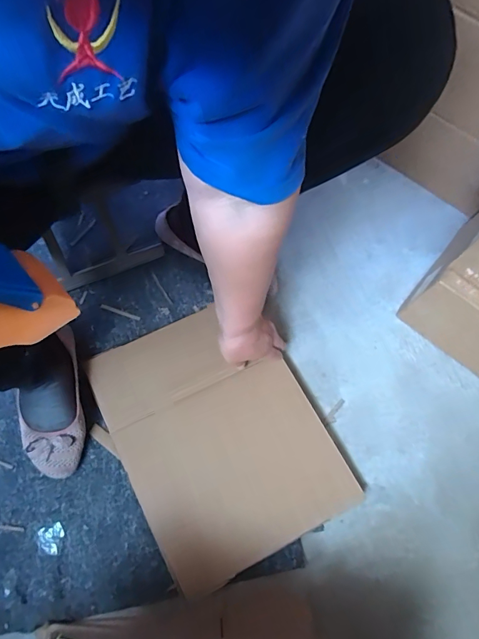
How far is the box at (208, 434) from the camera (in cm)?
59.4
